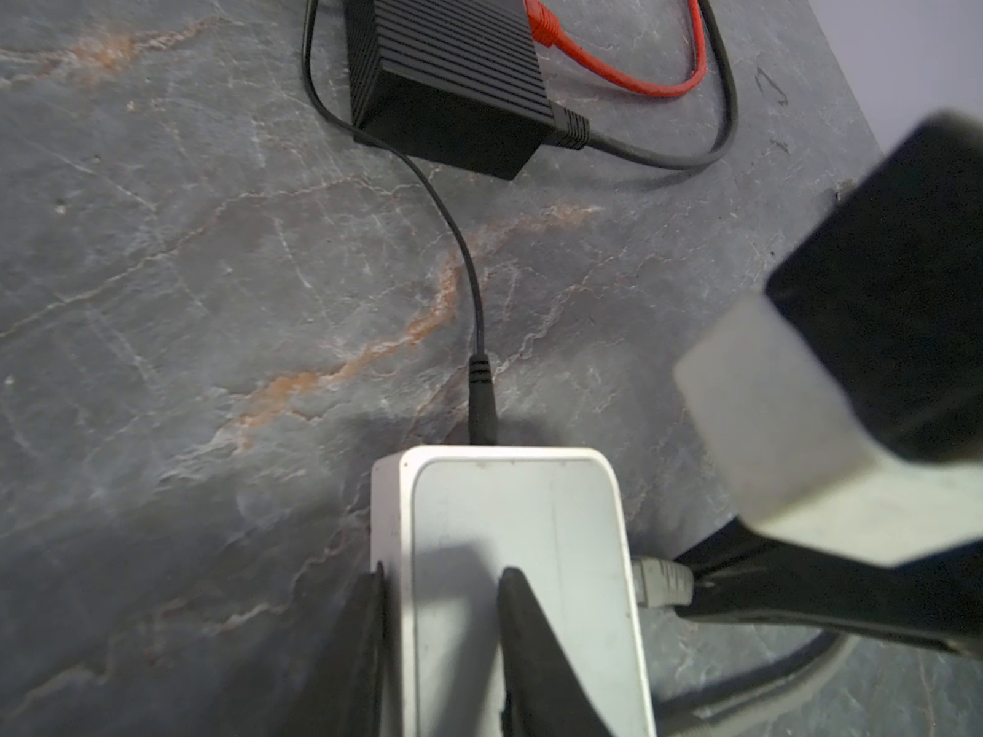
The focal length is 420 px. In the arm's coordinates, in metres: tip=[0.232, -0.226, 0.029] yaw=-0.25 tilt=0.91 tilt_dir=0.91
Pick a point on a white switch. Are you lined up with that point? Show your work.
White switch: pixel (540, 510)
Where the gripper would land, going straight down: (430, 602)
Gap right in the picture ≈ 0.024 m
Gap up in the picture ≈ 0.019 m
Picture right, in the arm's axes = (cos(yaw), sin(yaw)) = (cos(-0.25), sin(-0.25)) = (0.969, -0.247)
Picture up, in the arm's axes = (-sin(yaw), cos(yaw)) = (0.247, 0.969)
Move = gap right · picture right + gap up · picture up = 0.024 · (0.969, -0.247) + 0.019 · (0.247, 0.969) = (0.028, 0.012) m
Target = tip + move = (0.232, -0.226) + (0.028, 0.012) = (0.260, -0.214) m
Length of the move = √(0.028² + 0.012²) = 0.030 m
Lined up (within 0.02 m)? 0.030 ≥ 0.02, so no
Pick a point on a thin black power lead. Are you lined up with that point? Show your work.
Thin black power lead: pixel (480, 395)
Where the gripper would land, going straight down: (430, 602)
Gap right in the picture ≈ 0.019 m
Gap up in the picture ≈ 0.049 m
Picture right, in the arm's axes = (cos(yaw), sin(yaw)) = (cos(-0.25), sin(-0.25)) = (0.969, -0.247)
Picture up, in the arm's axes = (-sin(yaw), cos(yaw)) = (0.247, 0.969)
Move = gap right · picture right + gap up · picture up = 0.019 · (0.969, -0.247) + 0.049 · (0.247, 0.969) = (0.031, 0.043) m
Target = tip + move = (0.232, -0.226) + (0.031, 0.043) = (0.263, -0.183) m
Length of the move = √(0.031² + 0.043²) = 0.053 m
Lined up (within 0.02 m)? 0.053 ≥ 0.02, so no
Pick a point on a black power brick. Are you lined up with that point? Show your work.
Black power brick: pixel (449, 83)
Where the gripper would land, going straight down: (430, 602)
Gap right in the picture ≈ 0.001 m
Gap up in the picture ≈ 0.137 m
Picture right, in the arm's axes = (cos(yaw), sin(yaw)) = (cos(-0.25), sin(-0.25)) = (0.969, -0.247)
Picture up, in the arm's axes = (-sin(yaw), cos(yaw)) = (0.247, 0.969)
Move = gap right · picture right + gap up · picture up = 0.001 · (0.969, -0.247) + 0.137 · (0.247, 0.969) = (0.035, 0.133) m
Target = tip + move = (0.232, -0.226) + (0.035, 0.133) = (0.267, -0.093) m
Length of the move = √(0.035² + 0.133²) = 0.138 m
Lined up (within 0.02 m)? 0.138 ≥ 0.02, so no
